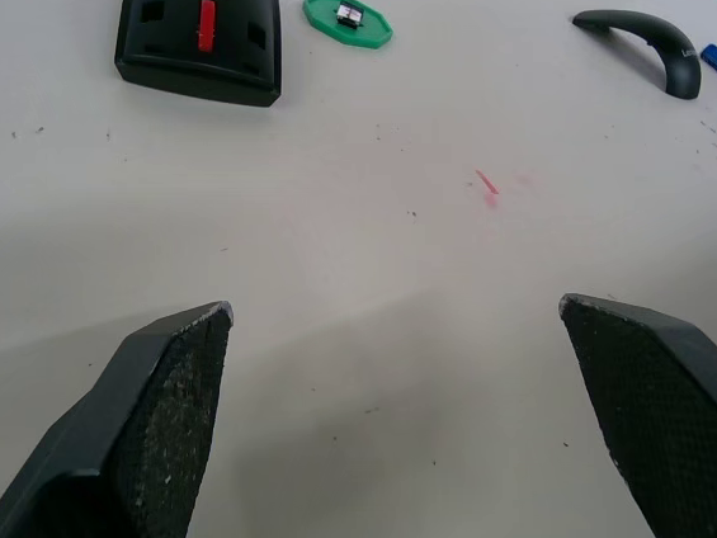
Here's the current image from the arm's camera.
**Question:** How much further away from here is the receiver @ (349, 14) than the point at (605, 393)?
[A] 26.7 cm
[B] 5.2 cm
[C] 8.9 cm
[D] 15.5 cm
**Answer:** D

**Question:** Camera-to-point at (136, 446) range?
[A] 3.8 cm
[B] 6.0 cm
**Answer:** B

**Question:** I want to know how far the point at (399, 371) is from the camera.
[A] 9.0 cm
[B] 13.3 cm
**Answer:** B

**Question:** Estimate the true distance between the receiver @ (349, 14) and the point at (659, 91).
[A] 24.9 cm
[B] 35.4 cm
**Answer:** A

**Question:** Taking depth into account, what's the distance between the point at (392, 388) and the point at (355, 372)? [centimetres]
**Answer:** 1.1 cm

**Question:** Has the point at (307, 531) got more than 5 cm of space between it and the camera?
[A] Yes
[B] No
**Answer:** A

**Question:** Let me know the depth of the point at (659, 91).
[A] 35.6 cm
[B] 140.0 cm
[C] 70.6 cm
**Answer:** A

